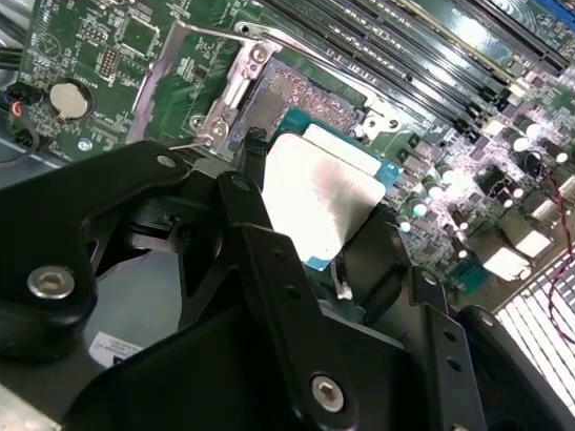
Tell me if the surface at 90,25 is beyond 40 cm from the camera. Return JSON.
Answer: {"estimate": false}
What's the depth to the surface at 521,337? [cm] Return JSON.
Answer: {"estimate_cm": 23.5}
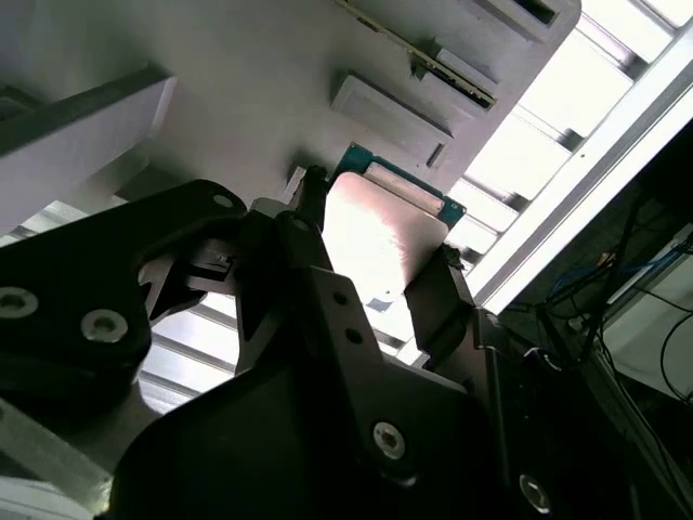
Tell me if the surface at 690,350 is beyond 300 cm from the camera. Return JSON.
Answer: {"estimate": false}
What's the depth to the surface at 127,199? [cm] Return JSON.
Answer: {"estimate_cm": 18.6}
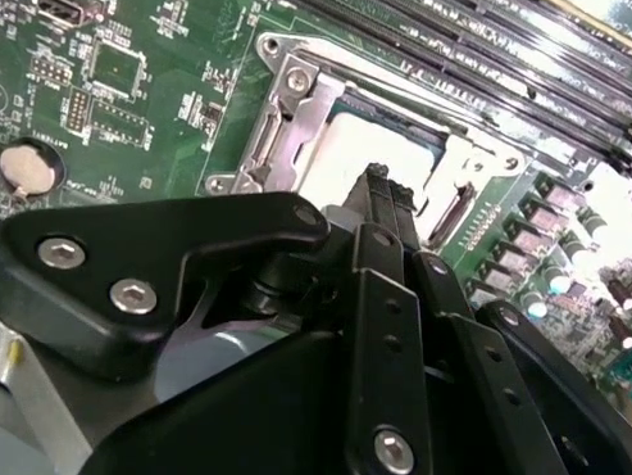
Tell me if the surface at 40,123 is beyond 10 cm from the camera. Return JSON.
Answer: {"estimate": true}
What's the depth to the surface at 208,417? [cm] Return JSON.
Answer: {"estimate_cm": 6.5}
